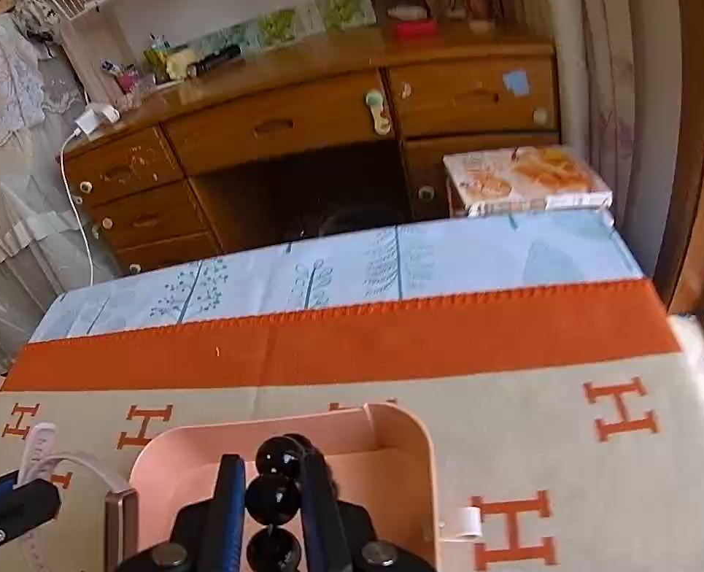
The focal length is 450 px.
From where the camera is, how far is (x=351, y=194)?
129.4 centimetres

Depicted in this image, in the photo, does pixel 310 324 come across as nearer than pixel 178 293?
Yes

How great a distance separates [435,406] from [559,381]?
88mm

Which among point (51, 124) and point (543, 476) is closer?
point (543, 476)

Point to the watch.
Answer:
(120, 524)

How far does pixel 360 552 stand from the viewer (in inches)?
2.81

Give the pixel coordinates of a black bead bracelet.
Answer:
(272, 498)

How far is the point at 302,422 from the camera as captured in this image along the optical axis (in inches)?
9.49

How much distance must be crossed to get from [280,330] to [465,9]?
0.93 metres

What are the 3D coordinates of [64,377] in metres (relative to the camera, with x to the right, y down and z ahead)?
(-0.291, 0.087, 0.379)

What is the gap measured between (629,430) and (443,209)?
30.95 inches

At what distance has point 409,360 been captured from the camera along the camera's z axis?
12.30 inches

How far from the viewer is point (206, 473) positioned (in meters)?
0.27

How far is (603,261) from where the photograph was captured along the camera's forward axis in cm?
34.9

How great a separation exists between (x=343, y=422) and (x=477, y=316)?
0.474 ft

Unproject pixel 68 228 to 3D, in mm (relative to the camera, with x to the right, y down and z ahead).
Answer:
(-797, -192, 1086)

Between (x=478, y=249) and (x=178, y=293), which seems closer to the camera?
(x=478, y=249)

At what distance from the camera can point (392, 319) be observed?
1.139 feet

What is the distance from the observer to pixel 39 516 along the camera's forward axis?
5.11 inches
